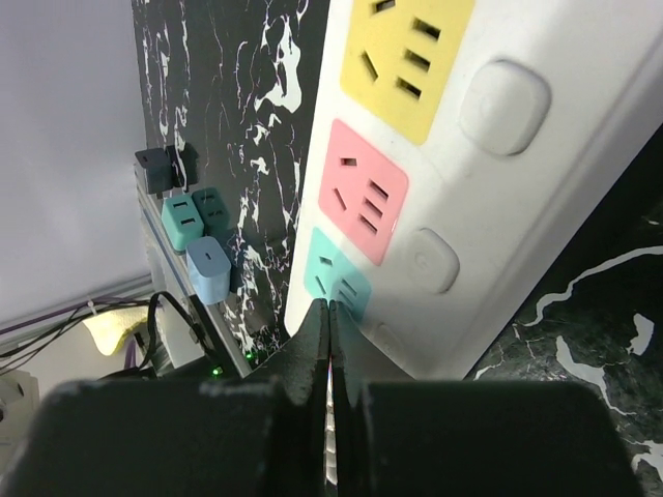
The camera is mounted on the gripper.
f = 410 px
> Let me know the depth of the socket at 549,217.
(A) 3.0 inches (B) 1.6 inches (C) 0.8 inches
A
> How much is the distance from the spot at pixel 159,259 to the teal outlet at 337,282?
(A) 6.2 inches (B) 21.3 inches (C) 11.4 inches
B
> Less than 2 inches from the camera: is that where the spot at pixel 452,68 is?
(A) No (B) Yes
A
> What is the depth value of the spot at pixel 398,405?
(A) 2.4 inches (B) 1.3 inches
B
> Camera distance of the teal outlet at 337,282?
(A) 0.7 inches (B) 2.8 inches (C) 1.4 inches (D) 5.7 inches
D
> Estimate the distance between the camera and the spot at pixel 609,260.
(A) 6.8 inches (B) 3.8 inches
B
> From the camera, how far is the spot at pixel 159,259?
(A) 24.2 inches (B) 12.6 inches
A
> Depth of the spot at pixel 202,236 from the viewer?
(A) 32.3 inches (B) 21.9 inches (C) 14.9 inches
C
